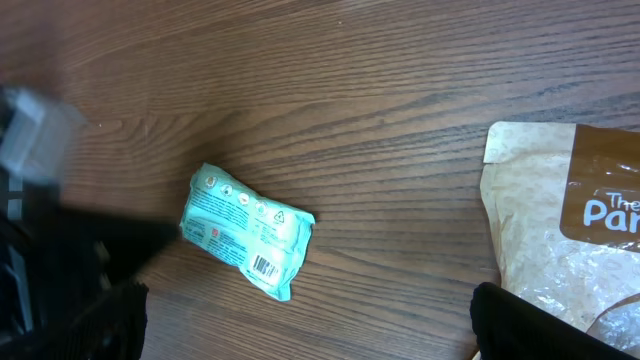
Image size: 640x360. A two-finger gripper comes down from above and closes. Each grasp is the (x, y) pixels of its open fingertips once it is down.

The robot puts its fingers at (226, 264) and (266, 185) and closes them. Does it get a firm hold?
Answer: Yes

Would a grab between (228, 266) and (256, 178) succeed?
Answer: Yes

